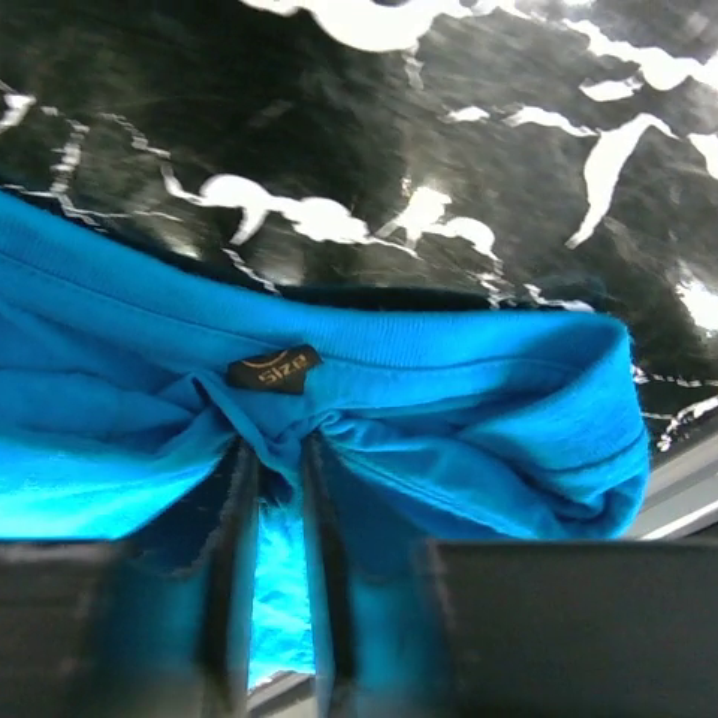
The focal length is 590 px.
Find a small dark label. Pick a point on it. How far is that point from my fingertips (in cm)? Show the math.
Where the fingertips would meet: pixel (278, 442), depth ≈ 14.9 cm
Small dark label: pixel (277, 373), depth ≈ 11.8 cm
Ahead = object depth − fingertip depth = 11.8 − 14.9 = -3.1 cm
Right of the fingertips ≈ 0.0 cm
Down from the fingertips ≈ -1.8 cm
Total distance = √(ahead² + right² + down²) = √((-3.1)² + 0.0² + (-1.8)²) = 3.6 cm
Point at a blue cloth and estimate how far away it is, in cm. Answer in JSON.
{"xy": [12, 373], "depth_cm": 11.5}
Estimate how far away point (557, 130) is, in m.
0.09
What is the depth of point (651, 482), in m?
0.17
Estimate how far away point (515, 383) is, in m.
0.13
